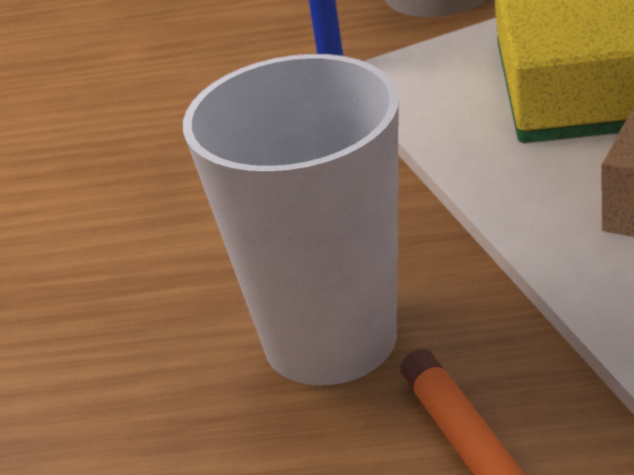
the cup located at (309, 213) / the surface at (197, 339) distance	0.111 m
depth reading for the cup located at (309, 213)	0.425 m
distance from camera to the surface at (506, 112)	0.601 m
